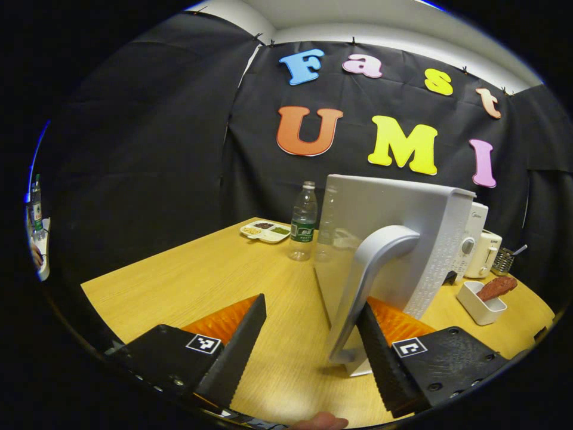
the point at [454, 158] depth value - 603 millimeters
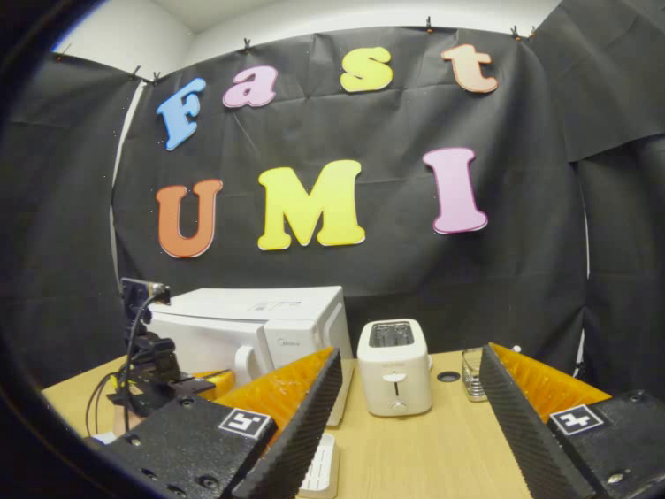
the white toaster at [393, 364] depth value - 436 millimeters
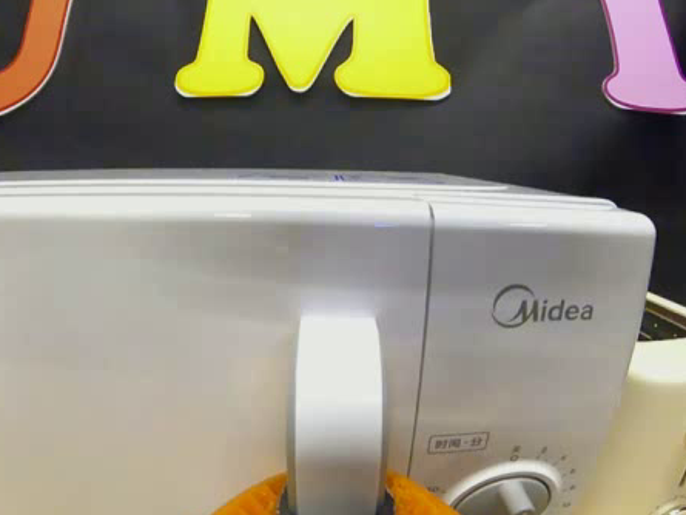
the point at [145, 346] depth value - 118 millimeters
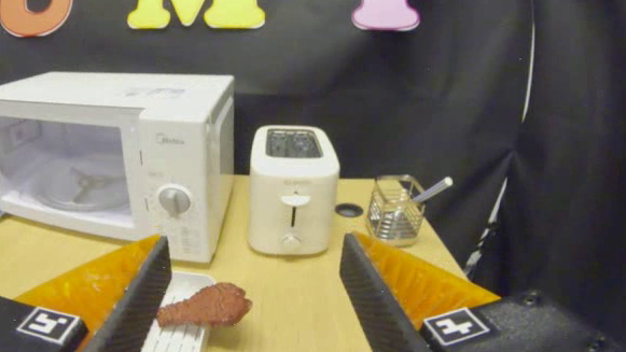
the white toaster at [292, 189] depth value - 468 millimeters
